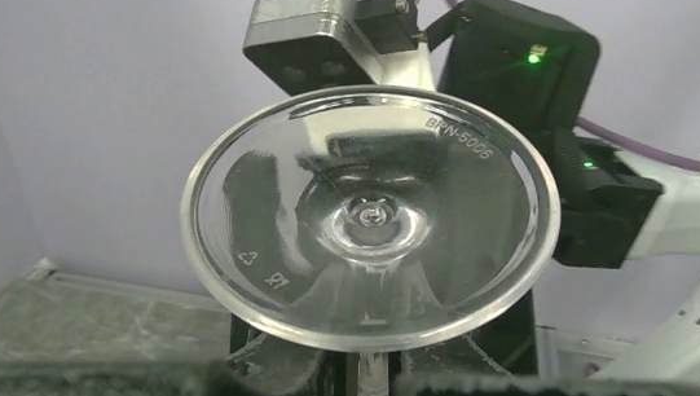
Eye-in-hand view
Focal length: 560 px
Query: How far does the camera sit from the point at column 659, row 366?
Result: 17.1 inches.
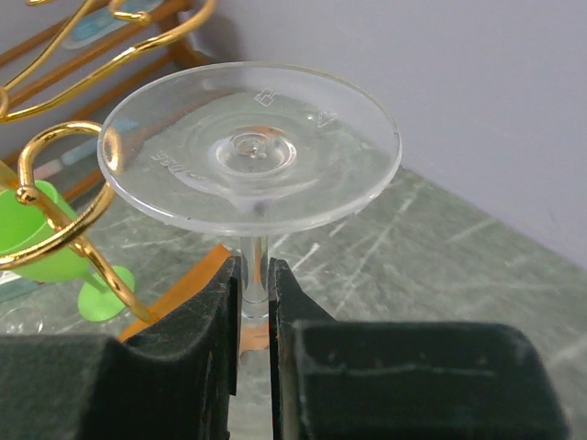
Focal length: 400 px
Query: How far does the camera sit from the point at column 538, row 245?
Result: 17.2 inches.
